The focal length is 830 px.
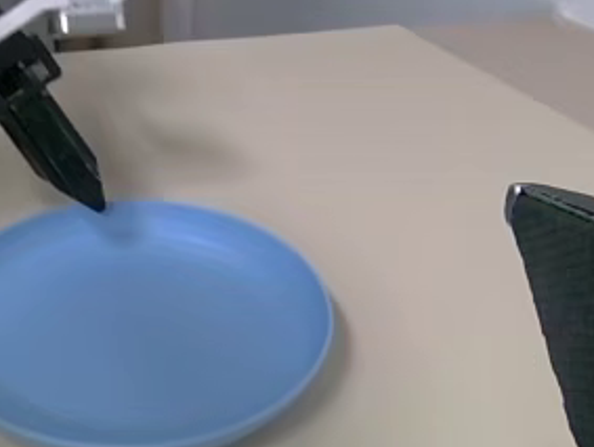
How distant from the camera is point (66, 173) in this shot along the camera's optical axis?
44.2 centimetres

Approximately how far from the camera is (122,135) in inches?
23.09

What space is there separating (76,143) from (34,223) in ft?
0.16

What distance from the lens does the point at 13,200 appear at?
512 millimetres

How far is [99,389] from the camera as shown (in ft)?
1.17

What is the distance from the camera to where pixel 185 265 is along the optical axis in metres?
0.45

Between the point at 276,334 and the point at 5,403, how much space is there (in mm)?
129

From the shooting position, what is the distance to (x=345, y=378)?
1.278ft

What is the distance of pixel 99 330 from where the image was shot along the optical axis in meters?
0.39

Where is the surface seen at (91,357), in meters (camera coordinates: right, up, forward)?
(-0.094, -0.062, 0.374)

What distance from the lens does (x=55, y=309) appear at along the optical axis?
404 mm

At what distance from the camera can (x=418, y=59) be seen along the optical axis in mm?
805

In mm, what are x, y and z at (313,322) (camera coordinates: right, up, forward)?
(7, -46, 397)

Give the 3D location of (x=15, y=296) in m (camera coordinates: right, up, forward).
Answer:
(-0.142, -0.038, 0.407)

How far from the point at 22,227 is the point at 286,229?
0.16 meters
